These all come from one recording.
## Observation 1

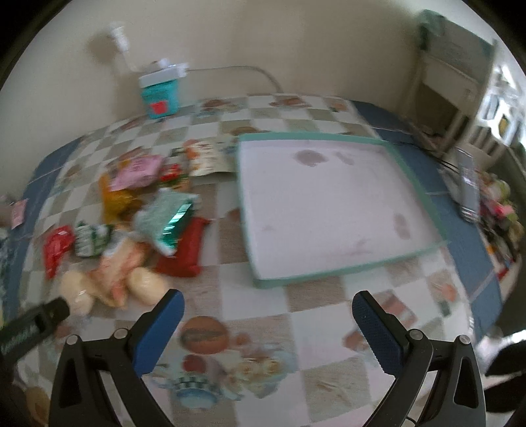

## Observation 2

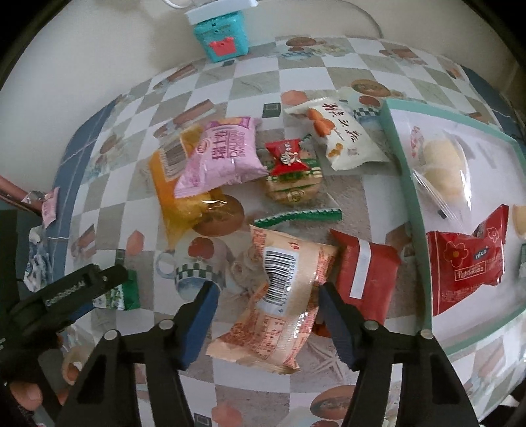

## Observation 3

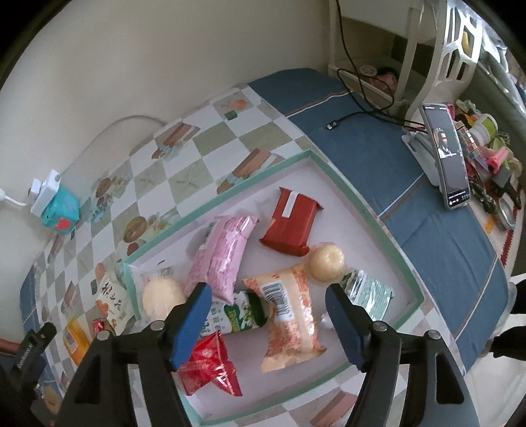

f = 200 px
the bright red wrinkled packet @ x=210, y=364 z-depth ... 0.153 meters.
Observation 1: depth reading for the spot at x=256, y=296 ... 0.199 meters.
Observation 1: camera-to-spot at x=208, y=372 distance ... 0.153 meters.
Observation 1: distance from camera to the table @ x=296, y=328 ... 0.182 meters.
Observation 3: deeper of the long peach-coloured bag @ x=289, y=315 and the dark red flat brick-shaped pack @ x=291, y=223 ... The dark red flat brick-shaped pack.
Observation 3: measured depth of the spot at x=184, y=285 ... 0.202 meters.
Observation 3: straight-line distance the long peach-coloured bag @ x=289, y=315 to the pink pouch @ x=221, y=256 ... 0.082 meters.
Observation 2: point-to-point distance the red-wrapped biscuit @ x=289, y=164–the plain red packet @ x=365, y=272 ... 0.090 meters.
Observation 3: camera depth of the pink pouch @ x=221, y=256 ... 0.185 meters.
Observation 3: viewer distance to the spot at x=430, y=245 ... 0.206 meters.
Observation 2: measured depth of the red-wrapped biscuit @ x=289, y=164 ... 0.136 meters.
